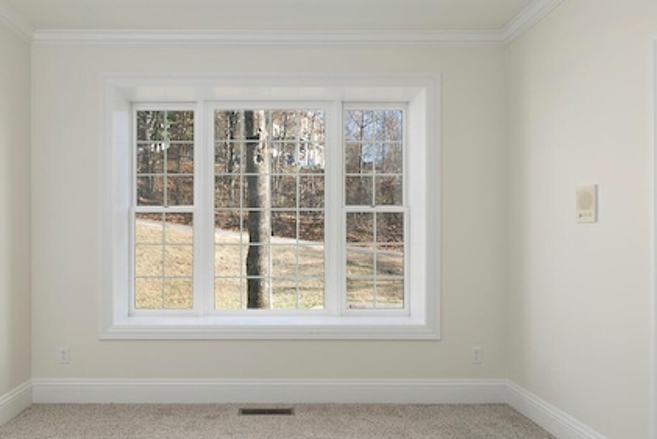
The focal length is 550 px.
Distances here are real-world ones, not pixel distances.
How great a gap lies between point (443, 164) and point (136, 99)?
96.0 inches

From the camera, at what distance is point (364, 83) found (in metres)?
4.11

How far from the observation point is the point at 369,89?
165 inches

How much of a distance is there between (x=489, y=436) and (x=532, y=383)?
57 cm

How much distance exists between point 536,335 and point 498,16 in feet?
7.12

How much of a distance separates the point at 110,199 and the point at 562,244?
3.05m

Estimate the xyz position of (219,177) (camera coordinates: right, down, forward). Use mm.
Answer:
(-898, -343, 4427)

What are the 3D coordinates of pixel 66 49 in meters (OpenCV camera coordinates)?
(-1.92, -1.25, 3.88)

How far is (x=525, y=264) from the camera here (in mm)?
3936

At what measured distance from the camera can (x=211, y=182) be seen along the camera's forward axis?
4.37 meters

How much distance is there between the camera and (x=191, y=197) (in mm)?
4385

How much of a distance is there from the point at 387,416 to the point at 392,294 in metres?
1.05

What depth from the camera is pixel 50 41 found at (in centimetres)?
385

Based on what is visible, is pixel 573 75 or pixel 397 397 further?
pixel 397 397

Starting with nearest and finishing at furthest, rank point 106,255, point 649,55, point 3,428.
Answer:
point 649,55 → point 3,428 → point 106,255

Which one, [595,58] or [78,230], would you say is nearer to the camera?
[595,58]

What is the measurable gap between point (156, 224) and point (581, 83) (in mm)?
3112

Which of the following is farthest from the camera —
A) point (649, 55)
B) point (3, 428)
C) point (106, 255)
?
point (106, 255)

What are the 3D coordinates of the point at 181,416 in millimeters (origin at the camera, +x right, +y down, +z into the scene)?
(-1004, 1343, 3642)

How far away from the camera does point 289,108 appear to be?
447 cm

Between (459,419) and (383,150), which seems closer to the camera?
(459,419)

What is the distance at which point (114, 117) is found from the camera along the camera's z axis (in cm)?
399

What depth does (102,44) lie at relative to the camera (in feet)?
12.8
